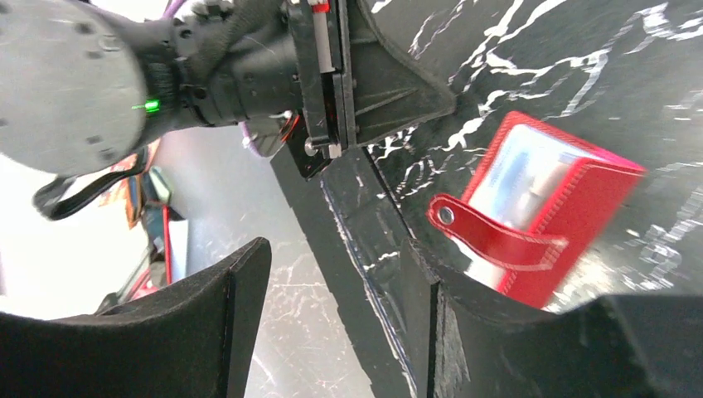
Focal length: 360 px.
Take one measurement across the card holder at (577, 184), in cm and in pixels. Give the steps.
Real span ≈ 8.3 cm
Edges: (481, 163), (587, 245)
Span in the image = sqrt((587 - 481)^2 + (245 - 163)^2) = 134 px
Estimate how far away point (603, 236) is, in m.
0.22
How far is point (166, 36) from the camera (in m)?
0.17
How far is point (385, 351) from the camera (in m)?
0.34
